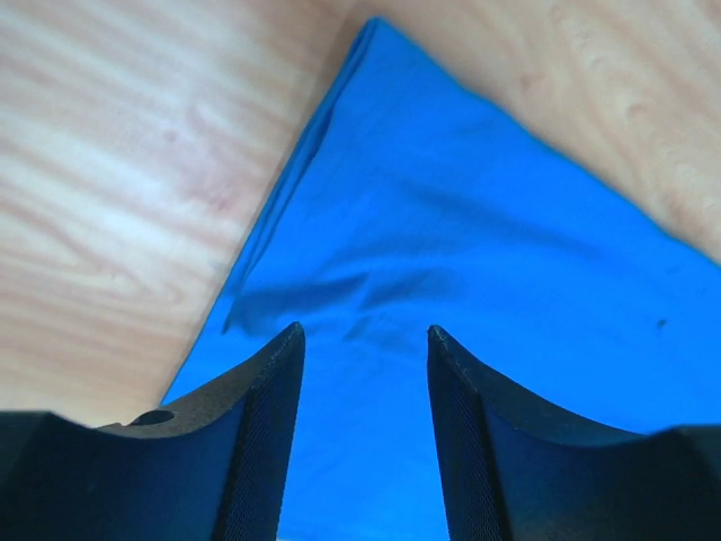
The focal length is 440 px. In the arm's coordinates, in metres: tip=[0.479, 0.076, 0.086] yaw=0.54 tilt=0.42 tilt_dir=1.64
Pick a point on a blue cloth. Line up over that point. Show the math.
Blue cloth: pixel (419, 211)
Spot straight below the gripper: (336, 248)
Gap right in the picture ≈ 0.040 m
Gap up in the picture ≈ 0.016 m
Picture right, in the arm's axes = (cos(yaw), sin(yaw)) = (cos(0.54), sin(0.54)) = (0.858, 0.514)
Picture up, in the arm's axes = (-sin(yaw), cos(yaw)) = (-0.514, 0.858)
Move = gap right * picture right + gap up * picture up = 0.040 * (0.858, 0.514) + 0.016 * (-0.514, 0.858) = (0.026, 0.034) m
Target = tip + move = (0.479, 0.076) + (0.026, 0.034) = (0.505, 0.110) m
Distance to move = sqrt(0.026^2 + 0.034^2) = 0.043 m
Lined up to begin with (within 0.02 m)? 0.043 >= 0.02, so no
